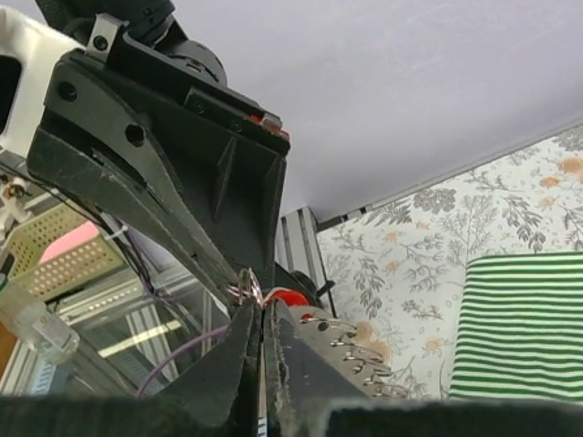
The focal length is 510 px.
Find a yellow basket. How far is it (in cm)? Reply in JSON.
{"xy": [50, 278], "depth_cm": 97.8}
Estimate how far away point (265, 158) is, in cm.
22.3
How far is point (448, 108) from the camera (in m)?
0.745
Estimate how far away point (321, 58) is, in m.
0.691
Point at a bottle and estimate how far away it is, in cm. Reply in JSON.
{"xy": [24, 313], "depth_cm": 77.1}
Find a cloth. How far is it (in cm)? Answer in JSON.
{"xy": [581, 329], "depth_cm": 47.8}
